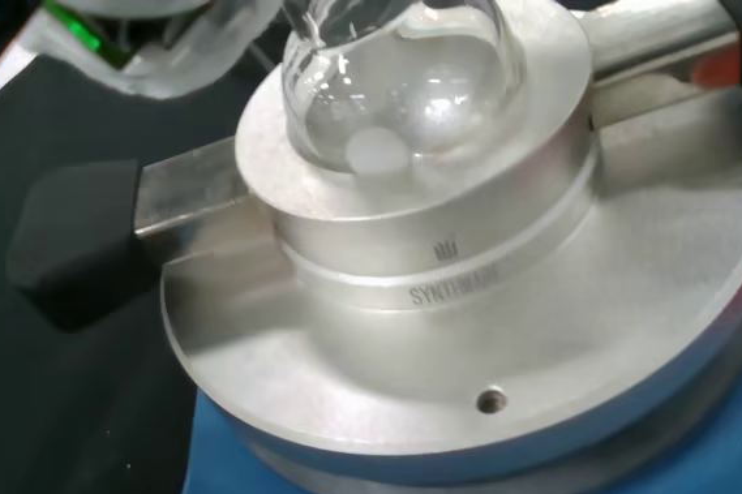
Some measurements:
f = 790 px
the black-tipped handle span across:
1.2 inches
